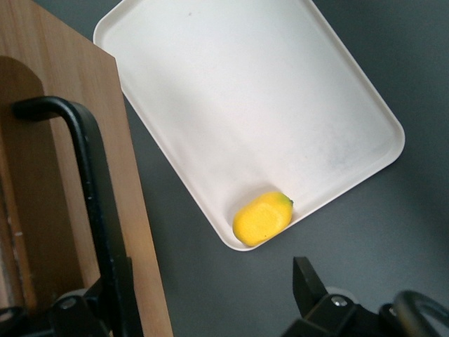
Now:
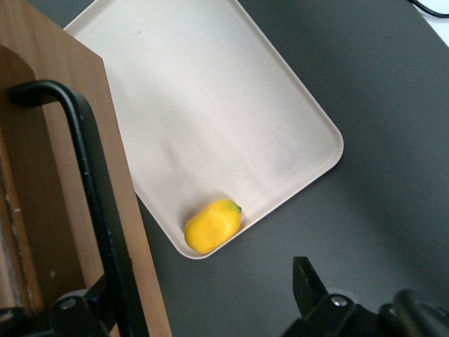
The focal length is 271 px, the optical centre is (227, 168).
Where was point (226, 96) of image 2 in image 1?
[280, 84]
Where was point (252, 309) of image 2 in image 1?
[295, 303]
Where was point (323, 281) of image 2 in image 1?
[372, 280]
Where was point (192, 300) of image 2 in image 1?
[234, 291]
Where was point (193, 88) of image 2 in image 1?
[246, 75]
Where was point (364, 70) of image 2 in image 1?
[433, 60]
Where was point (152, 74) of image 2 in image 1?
[202, 58]
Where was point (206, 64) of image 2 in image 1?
[260, 50]
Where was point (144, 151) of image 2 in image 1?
[191, 138]
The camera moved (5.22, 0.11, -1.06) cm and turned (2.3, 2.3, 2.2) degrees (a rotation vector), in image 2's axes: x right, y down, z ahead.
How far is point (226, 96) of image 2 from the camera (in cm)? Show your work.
In image 1: (280, 84)
Lens distortion: small
Without the rotation = (280, 84) rotated by (-2.3, -2.3, -2.2) degrees = (265, 95)
Shift in x = 265 - 226 = 39 px
Pixels from centre = 265 - 227 = 38 px
Depth = (focal length * move right - pixels from centre * move ahead) / shift = (271 * 5.22 - 38 * (-1.06)) / 39 = (1414.62 - (-40.28)) / 39 = 1454.9 / 39 = 37.3 cm
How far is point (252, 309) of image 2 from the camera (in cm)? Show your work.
In image 1: (295, 303)
Lens distortion: small
Without the rotation = (295, 303) rotated by (-2.3, -2.3, -2.2) degrees = (290, 313)
Shift in x = 290 - 252 = 38 px
Pixels from centre = 290 - 227 = 63 px
Depth = (focal length * move right - pixels from centre * move ahead) / shift = (271 * 5.22 - 63 * (-1.06)) / 38 = (1414.62 - (-66.78)) / 38 = 1481.4 / 38 = 39.0 cm
